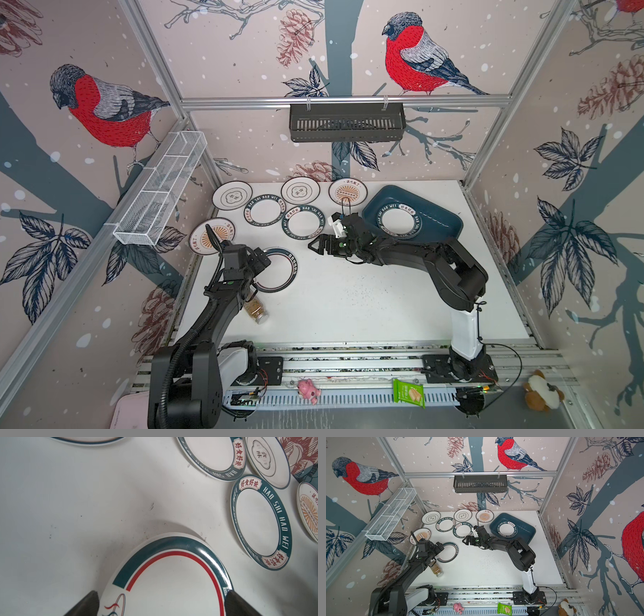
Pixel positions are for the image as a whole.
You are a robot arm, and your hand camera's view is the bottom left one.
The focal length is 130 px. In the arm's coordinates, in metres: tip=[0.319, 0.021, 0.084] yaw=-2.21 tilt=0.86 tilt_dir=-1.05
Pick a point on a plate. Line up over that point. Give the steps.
Plate: pixel (173, 569)
Going straight down, the gripper lands at: (136, 585)
Gap right in the picture ~ 0.051 m
Gap up in the picture ~ 0.015 m
Picture right, in the arm's axes = (cos(yaw), sin(yaw)) = (cos(-2.21), sin(-2.21)) = (-0.597, -0.803)
Picture up, in the arm's axes = (-sin(yaw), cos(yaw)) = (0.803, -0.597)
Move = gap right * picture right + gap up * picture up = 0.051 * (-0.597, -0.803) + 0.015 * (0.803, -0.597) = (-0.018, -0.050) m
Goal = tip + move = (0.319, 0.021) + (-0.018, -0.050) = (0.301, -0.029) m
Length of the move = sqrt((-0.018)**2 + (-0.050)**2) = 0.053 m
Lined up to begin with (within 0.02 m)? 0.053 >= 0.02, so no
